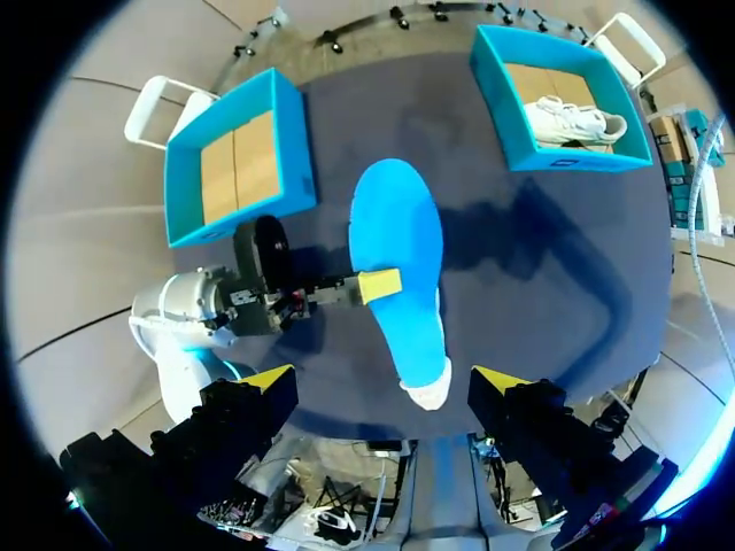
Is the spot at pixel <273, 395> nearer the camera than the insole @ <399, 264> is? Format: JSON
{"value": true}
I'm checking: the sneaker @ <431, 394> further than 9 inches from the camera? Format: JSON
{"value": true}
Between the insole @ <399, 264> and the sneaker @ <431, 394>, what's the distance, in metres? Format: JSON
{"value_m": 0.339}
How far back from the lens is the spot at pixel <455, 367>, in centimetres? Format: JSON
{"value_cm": 51.2}
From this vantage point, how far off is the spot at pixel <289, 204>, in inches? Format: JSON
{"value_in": 16.4}
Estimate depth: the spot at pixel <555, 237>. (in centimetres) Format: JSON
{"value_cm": 42.2}
